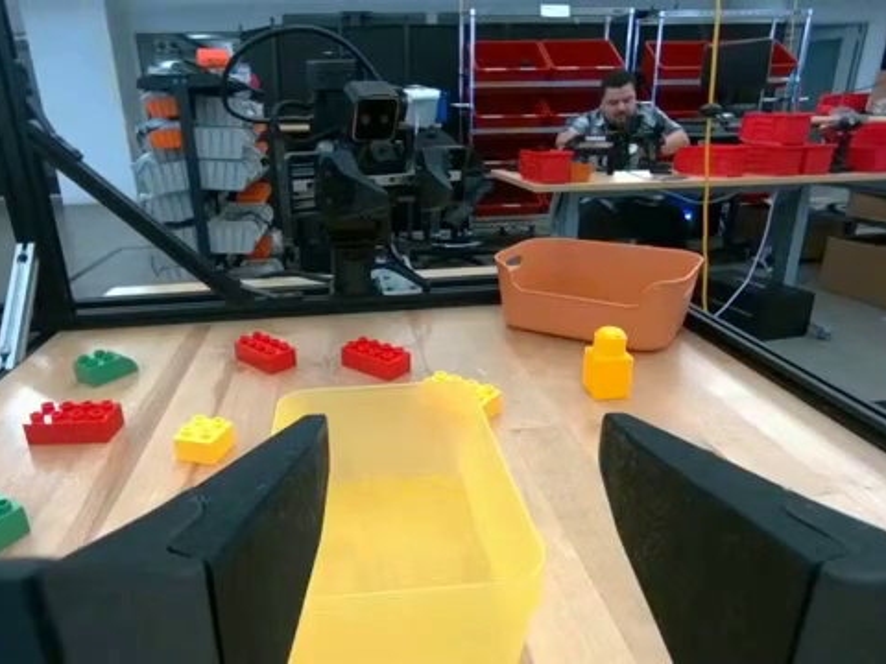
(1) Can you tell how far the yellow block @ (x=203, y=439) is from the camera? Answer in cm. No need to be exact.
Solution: The distance from the camera to the yellow block @ (x=203, y=439) is 42 cm.
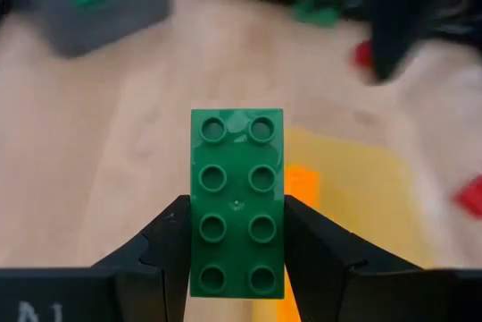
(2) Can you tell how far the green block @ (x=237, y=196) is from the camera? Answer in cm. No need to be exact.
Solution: The distance from the camera to the green block @ (x=237, y=196) is 10 cm.
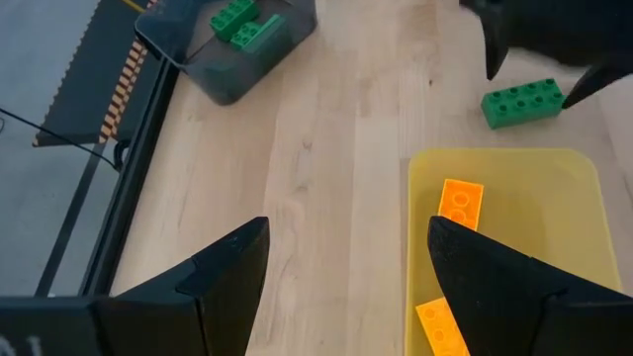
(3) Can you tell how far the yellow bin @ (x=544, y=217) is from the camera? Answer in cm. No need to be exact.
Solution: The distance from the camera to the yellow bin @ (x=544, y=217) is 27 cm.
